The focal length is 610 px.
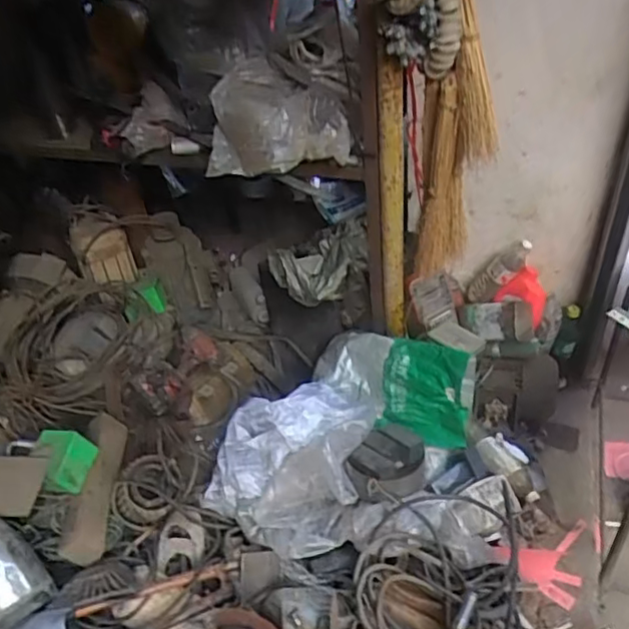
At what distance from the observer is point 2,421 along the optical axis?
5.264 ft

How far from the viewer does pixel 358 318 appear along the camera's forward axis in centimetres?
182.4

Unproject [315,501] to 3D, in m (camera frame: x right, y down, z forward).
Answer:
(0.001, 0.434, 1.412)

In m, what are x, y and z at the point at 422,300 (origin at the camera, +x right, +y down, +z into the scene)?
(0.284, -0.036, 1.604)

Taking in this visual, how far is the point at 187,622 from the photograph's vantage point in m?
1.25

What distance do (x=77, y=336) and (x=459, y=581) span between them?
3.953 ft

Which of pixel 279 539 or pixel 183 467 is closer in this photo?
pixel 279 539

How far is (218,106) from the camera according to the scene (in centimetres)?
132.9

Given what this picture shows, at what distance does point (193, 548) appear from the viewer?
1375 millimetres

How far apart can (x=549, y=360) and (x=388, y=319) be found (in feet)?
1.61

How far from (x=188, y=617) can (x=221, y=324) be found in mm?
1019

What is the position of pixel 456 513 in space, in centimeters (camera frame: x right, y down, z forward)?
(30.9, 43.3, 132.5)

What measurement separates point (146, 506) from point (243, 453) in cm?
26.5

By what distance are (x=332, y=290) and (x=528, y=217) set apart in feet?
1.75

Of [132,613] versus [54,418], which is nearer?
[132,613]

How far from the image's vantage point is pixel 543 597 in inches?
52.82

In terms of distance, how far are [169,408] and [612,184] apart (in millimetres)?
1218

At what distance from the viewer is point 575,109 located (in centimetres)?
123.6

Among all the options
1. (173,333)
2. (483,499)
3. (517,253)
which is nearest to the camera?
(483,499)

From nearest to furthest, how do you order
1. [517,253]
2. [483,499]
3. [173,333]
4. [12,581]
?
[12,581] < [483,499] < [517,253] < [173,333]

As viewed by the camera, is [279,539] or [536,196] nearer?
[279,539]

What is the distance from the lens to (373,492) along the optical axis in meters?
1.32

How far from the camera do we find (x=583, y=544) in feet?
4.67
